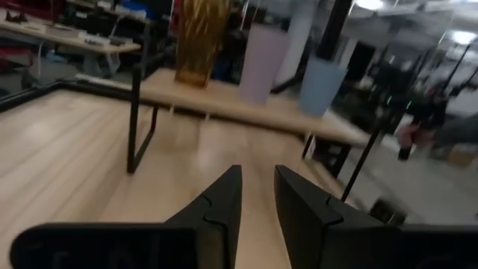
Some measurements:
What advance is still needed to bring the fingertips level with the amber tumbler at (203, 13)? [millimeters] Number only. 381
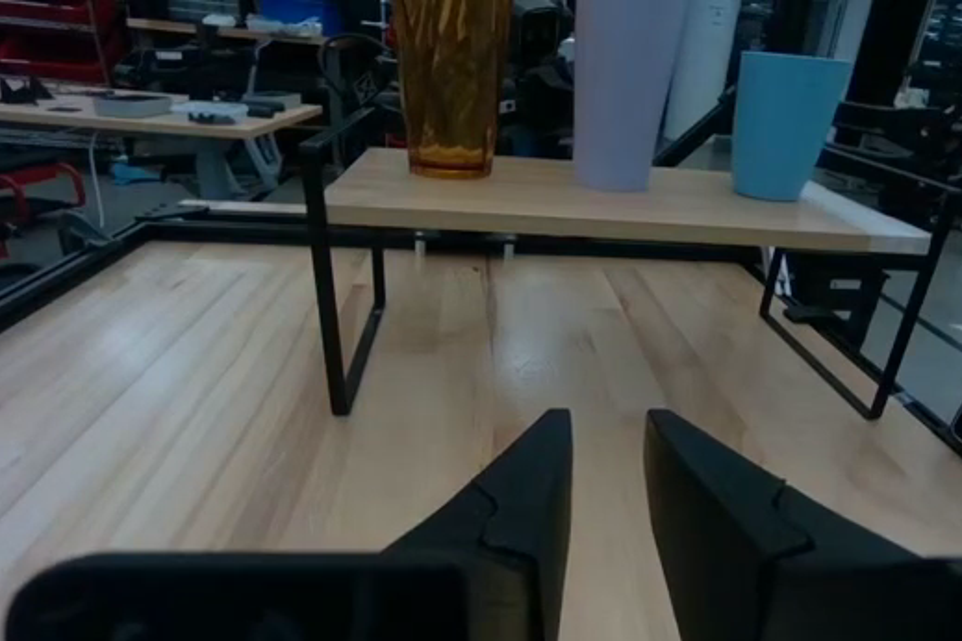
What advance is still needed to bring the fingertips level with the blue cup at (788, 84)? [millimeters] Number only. 377
